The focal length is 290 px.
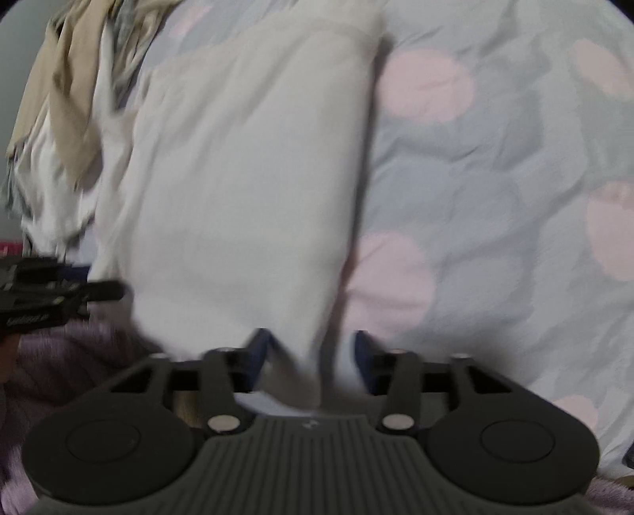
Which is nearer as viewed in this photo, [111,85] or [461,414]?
[461,414]

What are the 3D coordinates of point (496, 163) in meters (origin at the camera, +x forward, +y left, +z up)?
(0.178, -0.129, 0.076)

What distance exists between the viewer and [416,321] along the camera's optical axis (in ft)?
0.62

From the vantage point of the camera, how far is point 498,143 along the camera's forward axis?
0.580 feet

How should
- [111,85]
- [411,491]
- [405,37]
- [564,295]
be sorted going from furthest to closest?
1. [111,85]
2. [405,37]
3. [564,295]
4. [411,491]

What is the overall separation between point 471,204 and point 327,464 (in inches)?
7.53

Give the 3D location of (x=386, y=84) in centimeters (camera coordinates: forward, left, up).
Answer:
(20.6, -5.7, 15.0)

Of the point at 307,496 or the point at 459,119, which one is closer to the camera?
the point at 307,496

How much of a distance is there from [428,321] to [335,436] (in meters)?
0.15

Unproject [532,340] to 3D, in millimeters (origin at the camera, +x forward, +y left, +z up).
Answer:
(162, -148, -49)

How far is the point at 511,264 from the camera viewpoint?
17.4cm

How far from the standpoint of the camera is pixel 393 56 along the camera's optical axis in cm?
20.5

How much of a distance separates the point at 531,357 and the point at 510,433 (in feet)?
0.50

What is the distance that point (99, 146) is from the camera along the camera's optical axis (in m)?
0.30

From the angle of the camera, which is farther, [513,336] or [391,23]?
[391,23]

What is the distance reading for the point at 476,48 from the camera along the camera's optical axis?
0.587 feet

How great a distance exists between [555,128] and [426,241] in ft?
0.48

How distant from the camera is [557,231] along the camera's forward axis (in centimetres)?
16.2

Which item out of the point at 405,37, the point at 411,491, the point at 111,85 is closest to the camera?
the point at 411,491

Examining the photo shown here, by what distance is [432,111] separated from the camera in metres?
0.19

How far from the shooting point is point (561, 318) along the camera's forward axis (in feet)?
0.51

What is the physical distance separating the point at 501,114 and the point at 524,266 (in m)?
0.12
